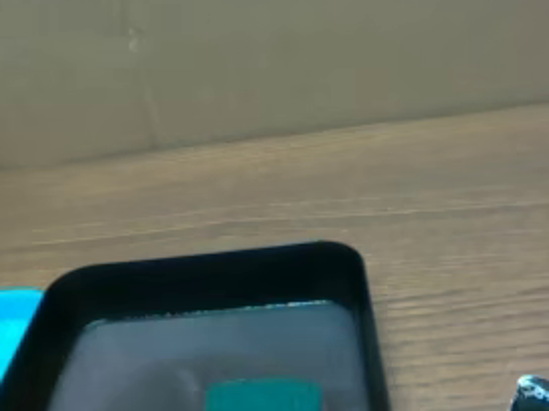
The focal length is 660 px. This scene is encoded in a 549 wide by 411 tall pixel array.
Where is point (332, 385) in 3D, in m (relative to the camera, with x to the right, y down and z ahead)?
(0.028, 0.091, 0.344)

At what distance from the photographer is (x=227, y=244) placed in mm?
478

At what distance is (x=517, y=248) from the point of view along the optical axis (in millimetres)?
429

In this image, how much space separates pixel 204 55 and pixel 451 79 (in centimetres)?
22.0

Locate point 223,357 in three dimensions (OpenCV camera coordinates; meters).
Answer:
(-0.030, 0.085, 0.371)

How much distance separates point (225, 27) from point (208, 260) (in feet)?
0.878

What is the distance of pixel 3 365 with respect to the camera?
384 millimetres

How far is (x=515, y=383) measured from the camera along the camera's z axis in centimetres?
33.6

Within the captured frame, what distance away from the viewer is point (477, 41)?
579 mm

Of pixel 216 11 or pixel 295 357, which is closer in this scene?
pixel 295 357

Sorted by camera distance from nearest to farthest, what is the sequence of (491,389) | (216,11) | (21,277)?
(491,389), (21,277), (216,11)

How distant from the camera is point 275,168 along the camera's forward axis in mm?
574

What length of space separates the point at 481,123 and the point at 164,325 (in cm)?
34.3

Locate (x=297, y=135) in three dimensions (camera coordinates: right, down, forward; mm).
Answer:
(20, -66, 623)

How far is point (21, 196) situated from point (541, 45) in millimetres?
484

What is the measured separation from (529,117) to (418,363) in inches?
12.30

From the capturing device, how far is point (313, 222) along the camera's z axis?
1.597ft

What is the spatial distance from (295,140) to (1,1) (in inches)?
11.91

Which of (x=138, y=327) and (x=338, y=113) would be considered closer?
(x=138, y=327)

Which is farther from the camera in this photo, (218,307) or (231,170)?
(231,170)

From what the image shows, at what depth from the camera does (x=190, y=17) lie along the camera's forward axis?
1.879 feet

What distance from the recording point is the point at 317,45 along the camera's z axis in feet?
1.916

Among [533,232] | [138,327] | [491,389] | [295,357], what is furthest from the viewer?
[533,232]
